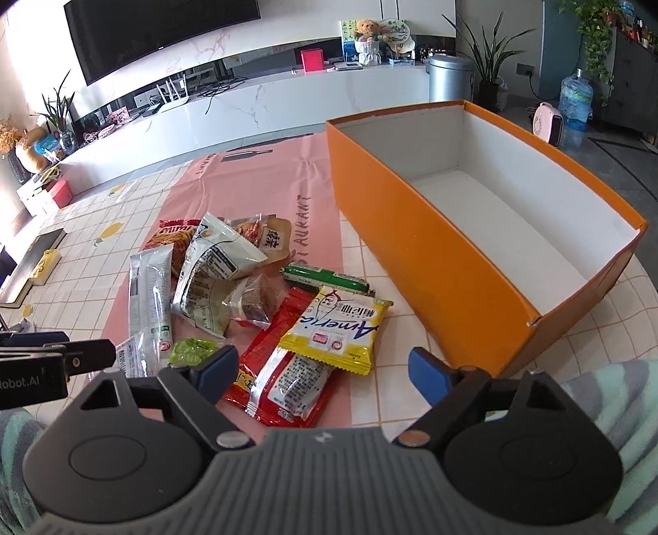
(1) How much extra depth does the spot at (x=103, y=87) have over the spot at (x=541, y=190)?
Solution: roughly 41.7 inches
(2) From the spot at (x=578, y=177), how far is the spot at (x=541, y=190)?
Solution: roughly 2.3 inches
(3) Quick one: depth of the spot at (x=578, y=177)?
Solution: roughly 8.8 inches
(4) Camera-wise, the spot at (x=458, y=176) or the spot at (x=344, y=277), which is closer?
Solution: the spot at (x=344, y=277)
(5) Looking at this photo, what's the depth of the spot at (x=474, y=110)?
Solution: roughly 12.9 inches
